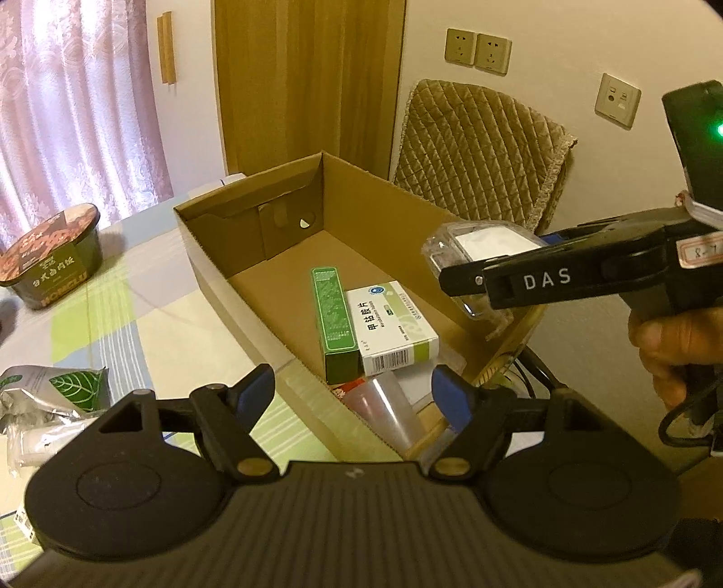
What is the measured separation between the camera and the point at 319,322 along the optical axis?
0.312m

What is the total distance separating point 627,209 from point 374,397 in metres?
0.627

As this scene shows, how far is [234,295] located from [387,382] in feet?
0.488

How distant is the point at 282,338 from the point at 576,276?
312 millimetres

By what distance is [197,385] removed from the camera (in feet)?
1.034

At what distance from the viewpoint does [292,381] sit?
22.9cm

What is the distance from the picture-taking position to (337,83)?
67.7 cm

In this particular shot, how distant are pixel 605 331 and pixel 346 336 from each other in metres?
0.709

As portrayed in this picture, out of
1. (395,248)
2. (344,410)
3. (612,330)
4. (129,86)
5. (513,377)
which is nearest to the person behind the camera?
(344,410)

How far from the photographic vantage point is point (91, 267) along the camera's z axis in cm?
40.6

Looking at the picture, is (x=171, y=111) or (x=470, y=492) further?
(x=171, y=111)

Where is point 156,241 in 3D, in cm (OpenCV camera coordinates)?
(-32.5, -7.6, 48.2)

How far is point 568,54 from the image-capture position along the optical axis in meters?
0.438

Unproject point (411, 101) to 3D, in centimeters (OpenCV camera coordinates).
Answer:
(13.8, -45.3, 72.6)

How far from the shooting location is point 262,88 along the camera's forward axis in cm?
57.3

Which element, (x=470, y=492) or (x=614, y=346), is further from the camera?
(x=614, y=346)

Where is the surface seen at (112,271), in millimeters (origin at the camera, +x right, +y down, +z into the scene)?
(-377, -26, 426)

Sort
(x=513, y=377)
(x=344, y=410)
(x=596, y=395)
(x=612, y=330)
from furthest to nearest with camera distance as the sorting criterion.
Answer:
(x=596, y=395)
(x=612, y=330)
(x=513, y=377)
(x=344, y=410)

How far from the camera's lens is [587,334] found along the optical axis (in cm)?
69.3

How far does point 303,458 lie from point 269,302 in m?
0.196

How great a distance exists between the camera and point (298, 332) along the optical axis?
0.374 metres

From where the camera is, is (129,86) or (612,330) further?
(129,86)

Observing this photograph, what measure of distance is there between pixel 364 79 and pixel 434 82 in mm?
171
